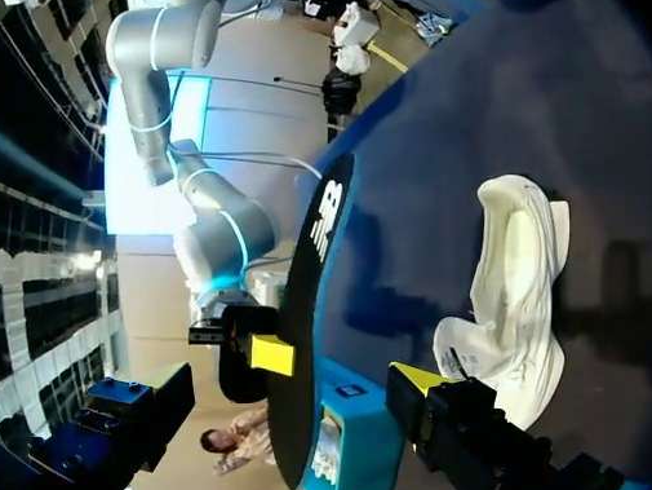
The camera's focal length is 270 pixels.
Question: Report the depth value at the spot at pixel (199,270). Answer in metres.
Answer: 0.40 metres

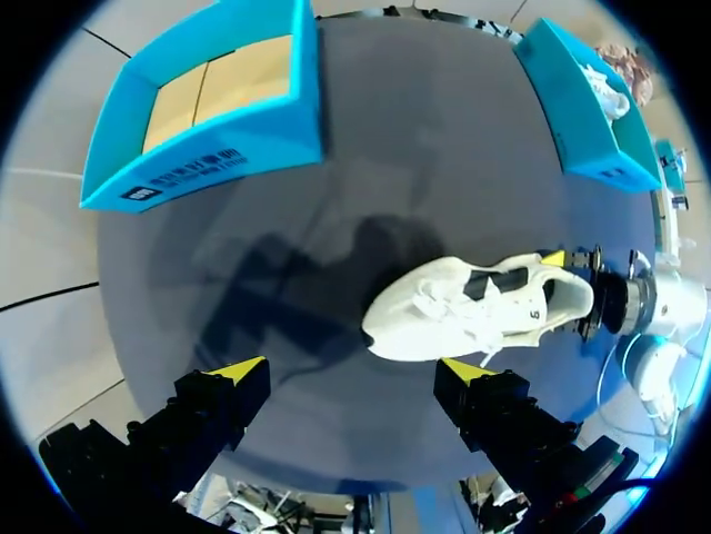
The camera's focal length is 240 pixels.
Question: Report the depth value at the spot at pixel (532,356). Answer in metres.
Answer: 0.30 metres

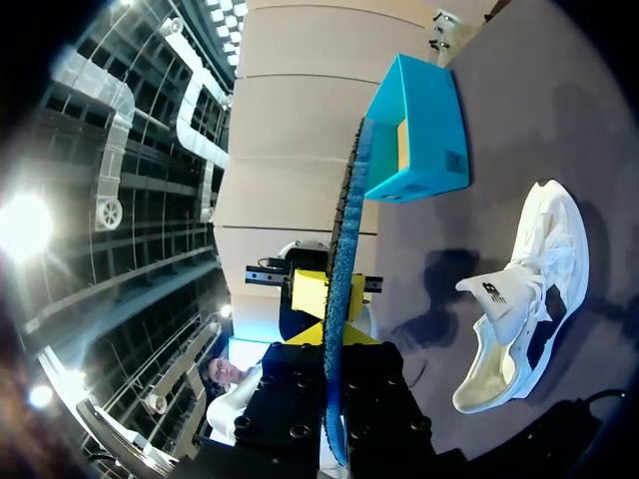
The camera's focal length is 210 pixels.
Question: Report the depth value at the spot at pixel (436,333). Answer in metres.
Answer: 0.42 metres

